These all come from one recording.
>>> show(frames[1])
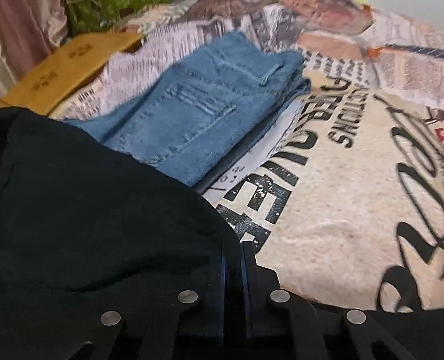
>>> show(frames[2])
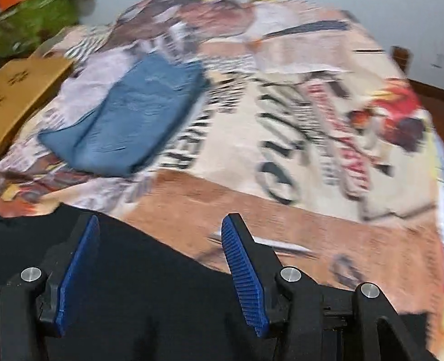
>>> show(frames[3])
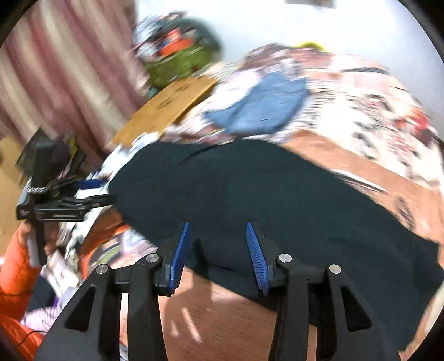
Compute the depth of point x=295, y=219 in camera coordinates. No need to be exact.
0.16 meters

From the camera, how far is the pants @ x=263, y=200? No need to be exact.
0.19 meters

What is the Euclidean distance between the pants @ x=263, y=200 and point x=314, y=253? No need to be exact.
0.08 meters

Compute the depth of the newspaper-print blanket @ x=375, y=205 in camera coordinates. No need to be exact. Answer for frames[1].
0.15 meters

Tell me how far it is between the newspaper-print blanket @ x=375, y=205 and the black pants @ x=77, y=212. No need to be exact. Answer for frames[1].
0.21 meters

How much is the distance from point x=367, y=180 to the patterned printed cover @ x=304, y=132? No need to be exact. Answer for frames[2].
0.11 meters

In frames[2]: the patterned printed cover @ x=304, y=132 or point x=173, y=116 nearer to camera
the patterned printed cover @ x=304, y=132

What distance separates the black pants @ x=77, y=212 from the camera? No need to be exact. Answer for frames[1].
0.14 meters

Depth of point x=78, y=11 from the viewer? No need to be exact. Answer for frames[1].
1.03 meters

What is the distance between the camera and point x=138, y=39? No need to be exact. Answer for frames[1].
0.53 meters

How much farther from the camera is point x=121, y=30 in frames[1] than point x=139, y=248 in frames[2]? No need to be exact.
0.38 meters

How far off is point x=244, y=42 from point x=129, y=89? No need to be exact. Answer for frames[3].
1.14 meters

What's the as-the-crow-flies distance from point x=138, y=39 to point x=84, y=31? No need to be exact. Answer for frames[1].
1.08 meters

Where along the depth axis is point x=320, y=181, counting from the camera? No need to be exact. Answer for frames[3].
0.19 meters

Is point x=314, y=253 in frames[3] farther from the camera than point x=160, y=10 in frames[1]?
nope

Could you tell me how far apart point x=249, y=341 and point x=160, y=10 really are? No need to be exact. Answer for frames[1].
0.95 meters

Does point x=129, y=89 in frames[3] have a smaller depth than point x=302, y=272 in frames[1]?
nope

